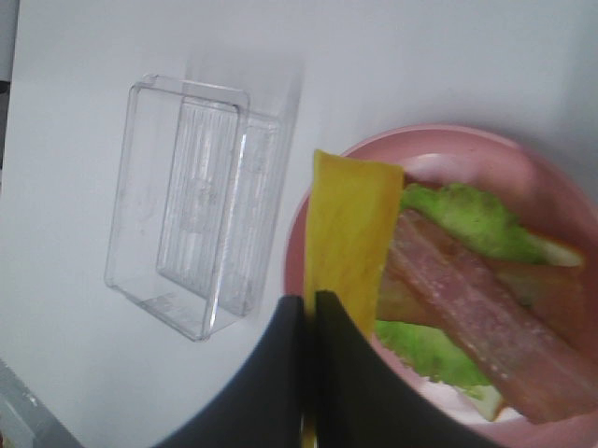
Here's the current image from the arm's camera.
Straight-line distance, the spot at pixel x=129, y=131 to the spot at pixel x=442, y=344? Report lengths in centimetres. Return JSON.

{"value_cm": 31}

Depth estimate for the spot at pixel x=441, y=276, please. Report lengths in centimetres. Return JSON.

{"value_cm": 27}

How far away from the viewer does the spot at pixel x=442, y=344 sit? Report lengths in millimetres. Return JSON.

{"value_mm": 277}

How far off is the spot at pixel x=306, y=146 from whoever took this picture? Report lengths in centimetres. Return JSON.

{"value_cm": 36}

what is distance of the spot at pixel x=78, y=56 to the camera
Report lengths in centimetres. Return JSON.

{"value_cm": 54}

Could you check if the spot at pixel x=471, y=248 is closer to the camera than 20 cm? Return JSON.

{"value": false}

